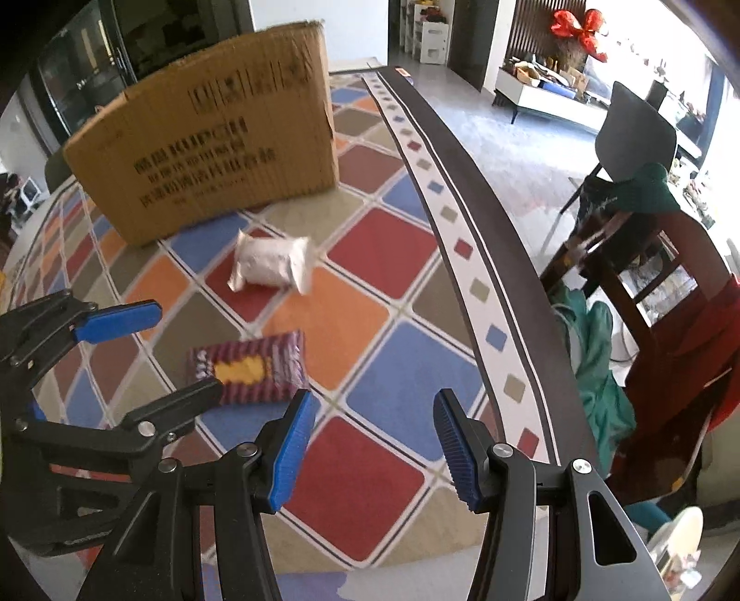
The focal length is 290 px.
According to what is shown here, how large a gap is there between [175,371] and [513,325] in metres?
0.251

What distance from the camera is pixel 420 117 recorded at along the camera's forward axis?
0.303 meters

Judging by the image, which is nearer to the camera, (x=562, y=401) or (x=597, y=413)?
(x=562, y=401)

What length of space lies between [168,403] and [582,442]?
0.236 metres

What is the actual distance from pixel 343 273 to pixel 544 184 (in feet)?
5.655

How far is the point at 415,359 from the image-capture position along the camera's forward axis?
0.179 m

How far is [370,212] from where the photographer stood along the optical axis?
230 mm

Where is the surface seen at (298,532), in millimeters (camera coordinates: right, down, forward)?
(-45, 125, 129)

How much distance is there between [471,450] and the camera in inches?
2.93

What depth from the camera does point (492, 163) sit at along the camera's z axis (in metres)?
1.400

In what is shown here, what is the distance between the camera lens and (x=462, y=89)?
193.9 cm

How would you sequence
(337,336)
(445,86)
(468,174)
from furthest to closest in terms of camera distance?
(445,86), (468,174), (337,336)

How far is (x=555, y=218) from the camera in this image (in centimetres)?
123.8

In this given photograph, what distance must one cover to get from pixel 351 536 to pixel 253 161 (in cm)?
26.8

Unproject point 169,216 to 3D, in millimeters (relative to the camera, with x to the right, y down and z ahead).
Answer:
(-191, -95, 203)

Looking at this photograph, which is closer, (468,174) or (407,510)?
(407,510)

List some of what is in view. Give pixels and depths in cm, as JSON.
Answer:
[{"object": "box", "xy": [208, 143], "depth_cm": 15.6}, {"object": "white pouch", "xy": [271, 266], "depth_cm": 18.0}, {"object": "packet", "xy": [252, 370], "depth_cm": 16.7}]

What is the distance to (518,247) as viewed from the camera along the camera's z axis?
21.5cm
